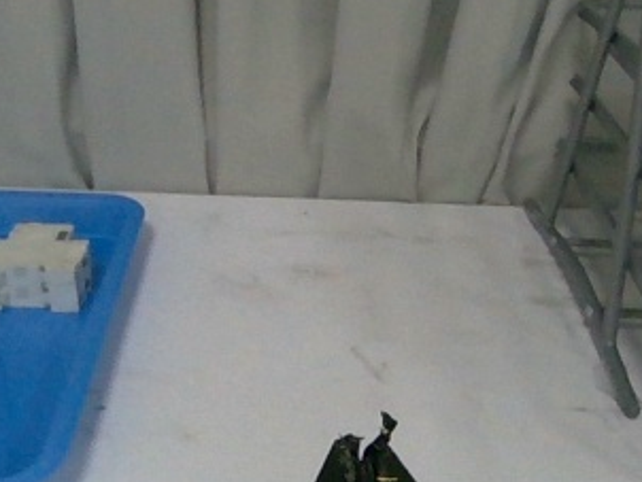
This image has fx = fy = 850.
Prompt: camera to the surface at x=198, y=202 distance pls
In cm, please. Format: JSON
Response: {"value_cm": 73.5}

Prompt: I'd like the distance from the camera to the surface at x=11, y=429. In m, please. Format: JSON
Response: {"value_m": 0.483}

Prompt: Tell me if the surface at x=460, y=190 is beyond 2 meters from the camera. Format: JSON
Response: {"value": false}

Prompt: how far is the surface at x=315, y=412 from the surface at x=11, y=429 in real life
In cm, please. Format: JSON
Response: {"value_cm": 18.0}

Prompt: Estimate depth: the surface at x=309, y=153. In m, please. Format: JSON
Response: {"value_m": 0.723}

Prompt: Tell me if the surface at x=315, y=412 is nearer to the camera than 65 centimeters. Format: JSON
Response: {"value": true}

